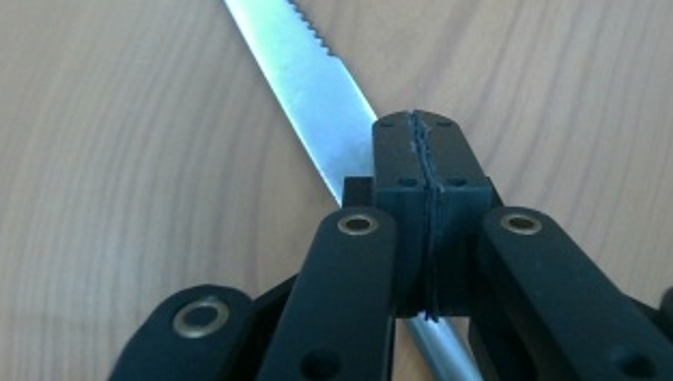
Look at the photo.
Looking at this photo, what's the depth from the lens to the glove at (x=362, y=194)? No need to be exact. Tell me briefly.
I can't find the glove in this picture.
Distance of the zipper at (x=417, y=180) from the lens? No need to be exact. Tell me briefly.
I don't see the zipper anywhere in the frame.
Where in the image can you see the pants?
This photo doesn't show any pants.
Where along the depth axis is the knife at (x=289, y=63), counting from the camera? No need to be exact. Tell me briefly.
Approximately 5 in.
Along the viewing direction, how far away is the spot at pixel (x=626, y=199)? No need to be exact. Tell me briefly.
Looks like 5 in.
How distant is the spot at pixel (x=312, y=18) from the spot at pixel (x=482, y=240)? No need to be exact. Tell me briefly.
The distance is about 3 in.
